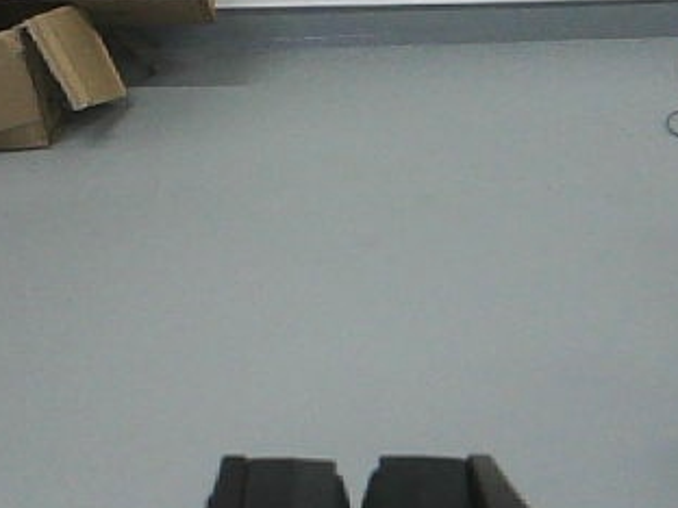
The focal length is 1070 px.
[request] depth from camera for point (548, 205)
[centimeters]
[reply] approx. 201.9cm
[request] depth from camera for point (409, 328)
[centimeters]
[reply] approx. 169.7cm
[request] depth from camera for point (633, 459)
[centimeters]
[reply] approx. 143.1cm
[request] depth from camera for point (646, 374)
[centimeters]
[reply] approx. 158.1cm
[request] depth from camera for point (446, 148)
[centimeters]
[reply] approx. 223.2cm
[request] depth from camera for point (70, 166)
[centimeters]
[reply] approx. 221.9cm
